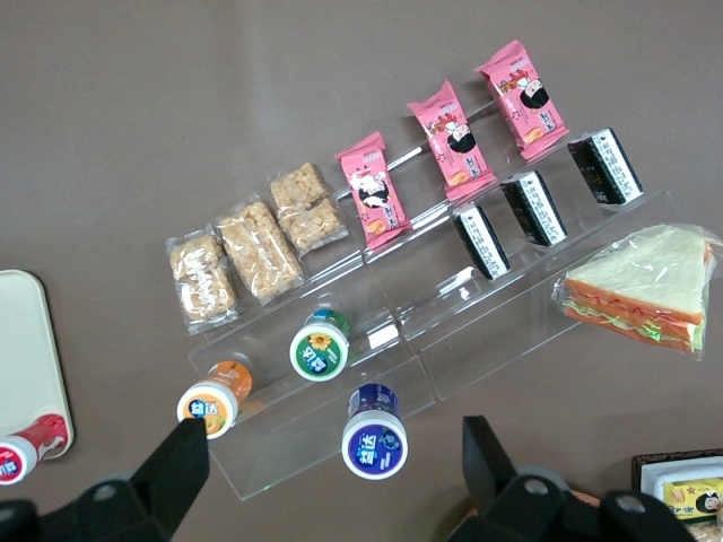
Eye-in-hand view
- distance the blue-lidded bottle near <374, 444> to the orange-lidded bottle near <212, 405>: 16.7 centimetres
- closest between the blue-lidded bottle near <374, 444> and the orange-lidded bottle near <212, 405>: the blue-lidded bottle
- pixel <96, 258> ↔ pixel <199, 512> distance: 38.5 centimetres
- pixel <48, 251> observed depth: 57.4 centimetres
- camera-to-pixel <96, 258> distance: 57.5 centimetres
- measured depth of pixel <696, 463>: 58.3 centimetres
